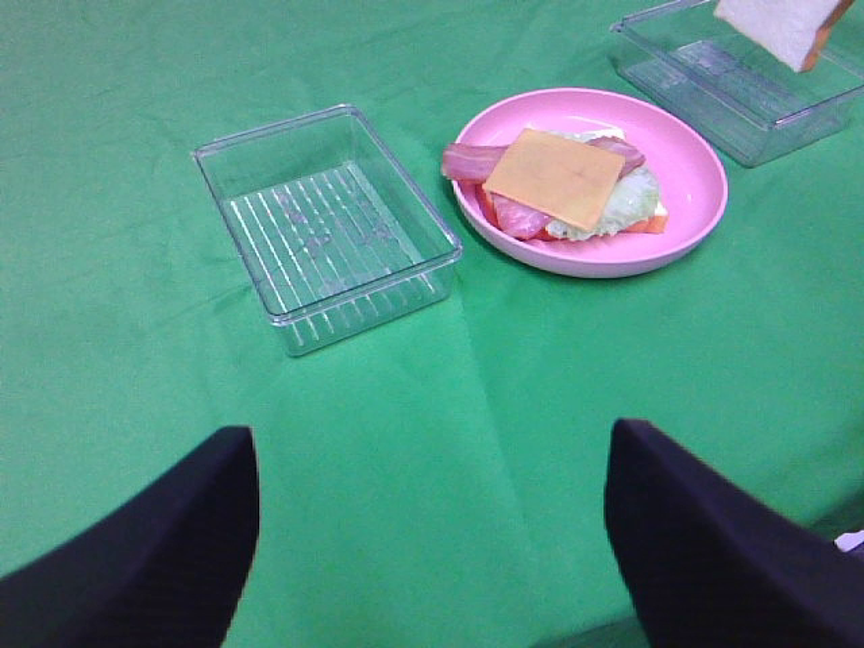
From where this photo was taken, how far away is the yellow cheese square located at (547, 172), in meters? Looks like 0.495 m.
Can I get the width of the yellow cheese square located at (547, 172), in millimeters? I'd put it at 84 mm.
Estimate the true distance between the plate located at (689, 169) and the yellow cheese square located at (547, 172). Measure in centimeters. Close to 12.9 cm.
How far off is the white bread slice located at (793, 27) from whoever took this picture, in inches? Its depth is about 23.2 in.
